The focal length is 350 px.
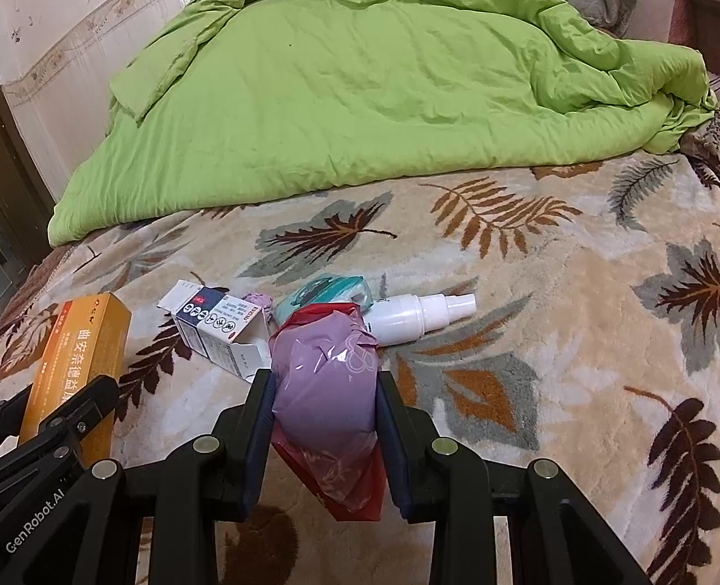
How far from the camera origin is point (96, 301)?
0.157 m

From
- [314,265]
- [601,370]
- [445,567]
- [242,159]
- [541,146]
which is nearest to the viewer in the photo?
[445,567]

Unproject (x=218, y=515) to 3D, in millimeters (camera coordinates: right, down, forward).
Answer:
(-30, 51, 61)

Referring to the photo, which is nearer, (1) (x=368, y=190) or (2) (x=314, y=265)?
(2) (x=314, y=265)

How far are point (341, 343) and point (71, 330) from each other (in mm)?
163

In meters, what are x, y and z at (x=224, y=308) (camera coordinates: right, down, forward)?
(-0.095, 0.011, 0.230)

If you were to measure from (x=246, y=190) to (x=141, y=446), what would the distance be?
34.2cm

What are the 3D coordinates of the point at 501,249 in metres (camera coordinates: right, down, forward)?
(0.118, -0.035, 0.266)

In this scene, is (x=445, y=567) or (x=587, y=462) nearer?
(x=445, y=567)

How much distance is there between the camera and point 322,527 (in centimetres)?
13.7

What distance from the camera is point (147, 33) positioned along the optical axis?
0.577m

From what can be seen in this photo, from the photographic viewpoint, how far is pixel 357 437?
0.348 ft

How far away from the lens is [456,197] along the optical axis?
346 mm

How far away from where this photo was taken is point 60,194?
79.4cm

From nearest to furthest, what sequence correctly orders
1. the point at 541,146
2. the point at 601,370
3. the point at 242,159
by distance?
the point at 601,370 < the point at 541,146 < the point at 242,159

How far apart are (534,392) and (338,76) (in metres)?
0.467

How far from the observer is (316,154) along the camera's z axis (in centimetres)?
40.6

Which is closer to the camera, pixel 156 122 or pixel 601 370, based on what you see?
pixel 601 370

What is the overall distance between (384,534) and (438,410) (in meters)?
0.073

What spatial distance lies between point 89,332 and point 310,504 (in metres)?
0.150

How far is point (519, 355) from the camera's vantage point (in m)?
0.188

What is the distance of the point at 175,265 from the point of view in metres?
0.328

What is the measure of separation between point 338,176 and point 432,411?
1.029ft
